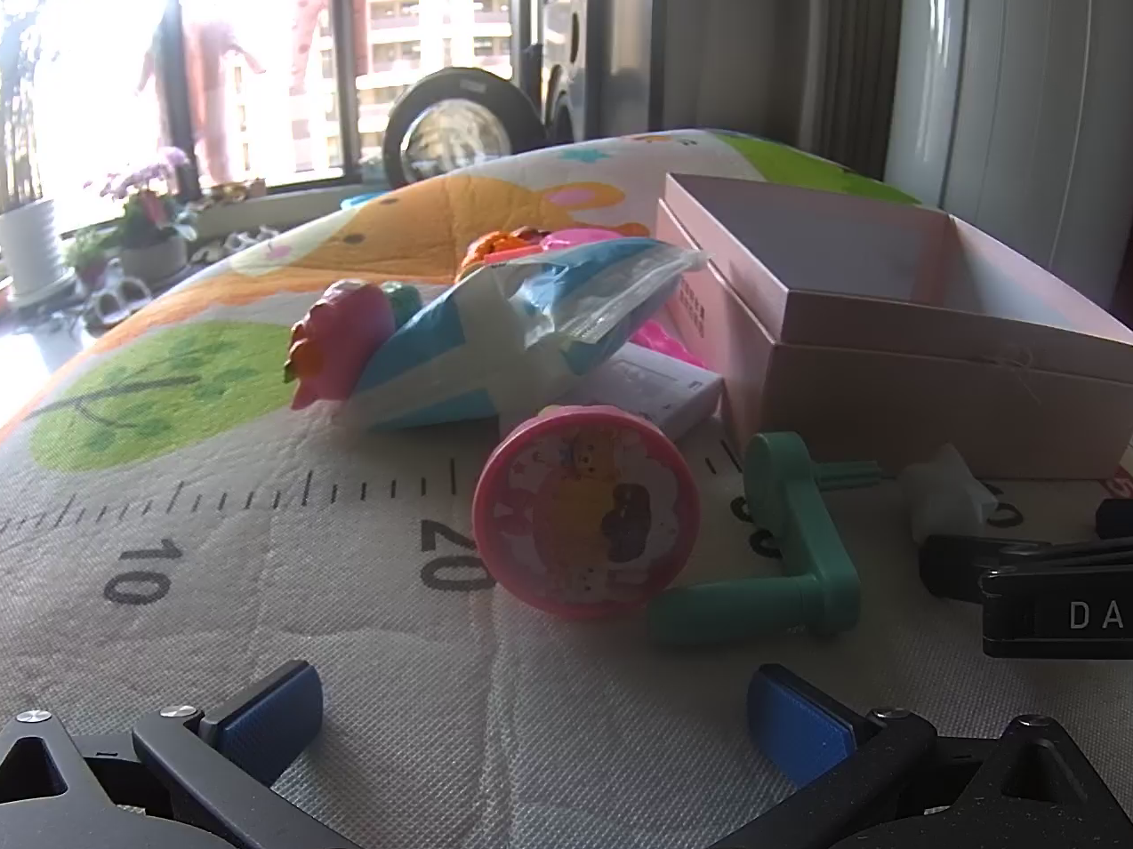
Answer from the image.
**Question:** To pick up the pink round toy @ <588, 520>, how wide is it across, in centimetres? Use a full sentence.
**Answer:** The pink round toy @ <588, 520> is roughly 5.5 cm across.

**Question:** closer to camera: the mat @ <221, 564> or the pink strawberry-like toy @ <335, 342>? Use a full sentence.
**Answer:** Between the mat @ <221, 564> and the pink strawberry-like toy @ <335, 342>, the lens is nearest to the mat.

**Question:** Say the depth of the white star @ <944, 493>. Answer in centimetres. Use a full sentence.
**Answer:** Measured from the camera, the white star @ <944, 493> is 18.5 cm away.

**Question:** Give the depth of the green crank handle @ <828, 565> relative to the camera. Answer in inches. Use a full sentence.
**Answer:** Relative to the camera, the green crank handle @ <828, 565> sits at a depth of 6.3 in.

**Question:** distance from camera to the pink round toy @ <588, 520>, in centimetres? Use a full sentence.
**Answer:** Measured from the camera, the pink round toy @ <588, 520> is 15.9 cm away.

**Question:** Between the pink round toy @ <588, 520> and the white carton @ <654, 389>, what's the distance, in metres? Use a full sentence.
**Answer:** Between the pink round toy @ <588, 520> and the white carton @ <654, 389>, the distance is 0.089 m.

